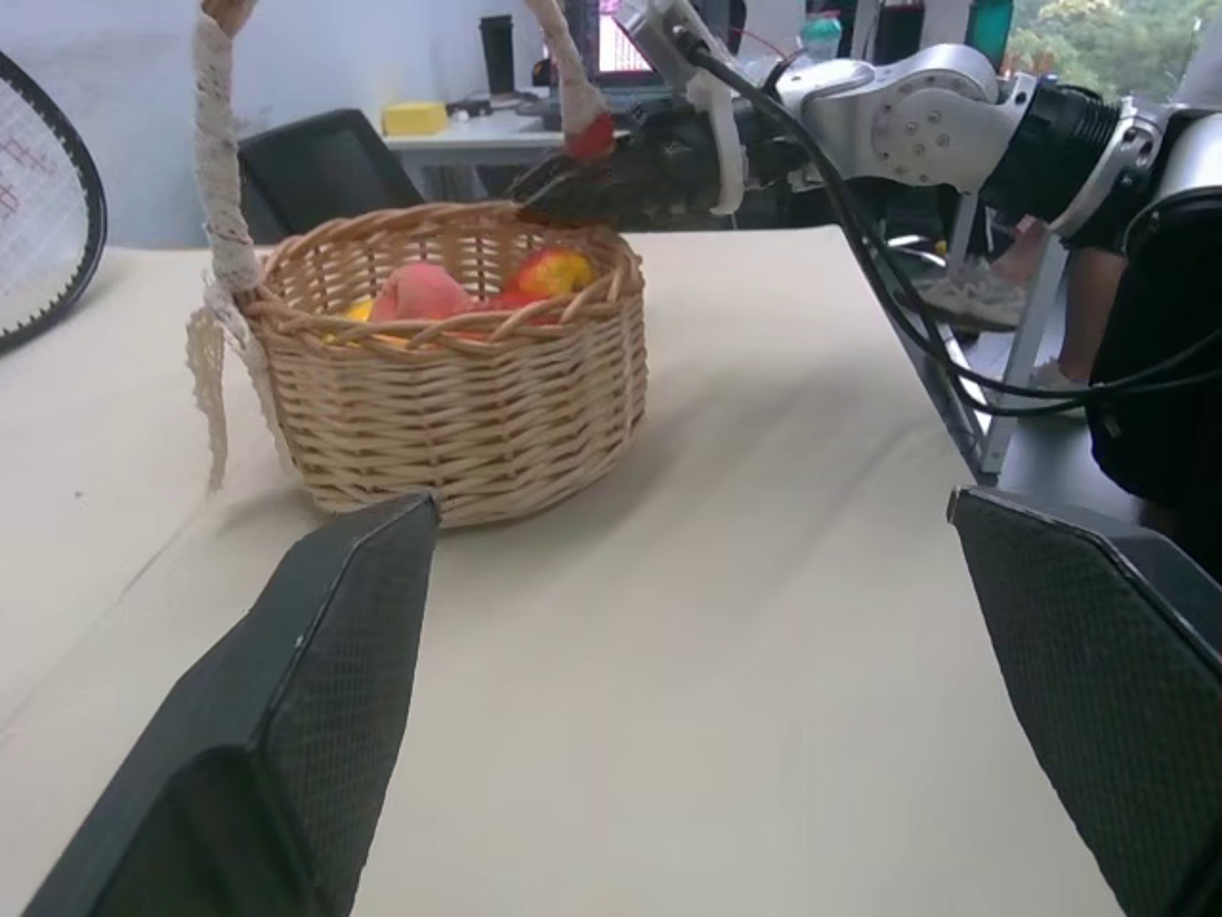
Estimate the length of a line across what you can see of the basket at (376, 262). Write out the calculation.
Real span ≈ 17.8 cm
Endpoints: (215, 259), (638, 269)
Apparent span = √((638 − 215)² + (269 − 259)²) = 423 px
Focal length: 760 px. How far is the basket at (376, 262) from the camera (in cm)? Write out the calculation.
Depth = focal length × real span ÷ apparent span = 760 × 17.8 ÷ 423 = 32.0 cm
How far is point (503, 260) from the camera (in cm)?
44.8
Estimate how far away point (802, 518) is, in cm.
36.3
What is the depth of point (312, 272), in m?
0.410
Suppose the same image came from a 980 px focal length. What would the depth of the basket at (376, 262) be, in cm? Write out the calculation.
Depth = focal length × real span ÷ apparent span = 980 × 17.8 ÷ 423 = 41.2 cm
